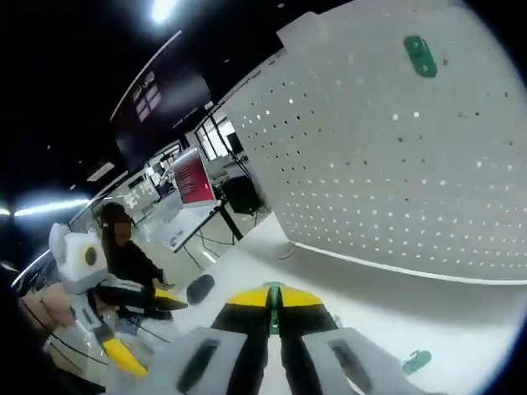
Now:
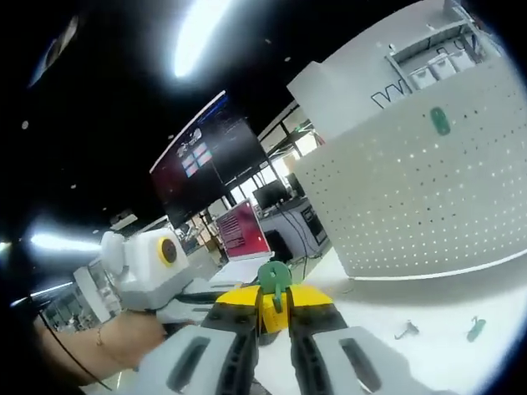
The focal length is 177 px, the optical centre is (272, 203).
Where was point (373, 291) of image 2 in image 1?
[311, 265]
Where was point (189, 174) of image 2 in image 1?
[141, 119]
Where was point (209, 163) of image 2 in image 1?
[159, 106]
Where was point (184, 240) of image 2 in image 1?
[158, 186]
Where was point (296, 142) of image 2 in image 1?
hidden
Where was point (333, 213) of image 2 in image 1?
[267, 163]
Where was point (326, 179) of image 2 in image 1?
[257, 121]
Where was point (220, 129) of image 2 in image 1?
[171, 70]
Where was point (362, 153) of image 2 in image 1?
[299, 88]
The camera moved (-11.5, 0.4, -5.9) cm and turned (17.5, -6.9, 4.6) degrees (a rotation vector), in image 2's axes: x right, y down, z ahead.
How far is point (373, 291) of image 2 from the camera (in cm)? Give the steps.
Match in image 1: (311, 265)
Lens distortion: too large to triangulate
Depth: about 34.9 cm
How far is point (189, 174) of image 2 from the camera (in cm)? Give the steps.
Match in image 1: (141, 119)
Lens distortion: too large to triangulate
Depth: about 69.0 cm
